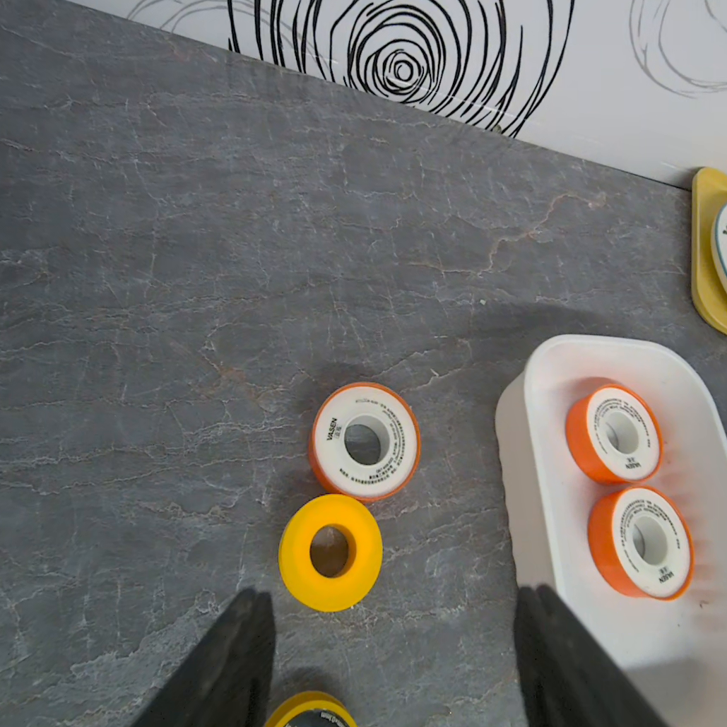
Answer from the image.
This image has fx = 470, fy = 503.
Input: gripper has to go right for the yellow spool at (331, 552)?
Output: no
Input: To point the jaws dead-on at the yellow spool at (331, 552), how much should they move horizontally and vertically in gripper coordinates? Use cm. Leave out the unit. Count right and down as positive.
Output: [-3.8, 15.3]
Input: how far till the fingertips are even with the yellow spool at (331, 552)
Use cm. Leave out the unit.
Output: 14.2
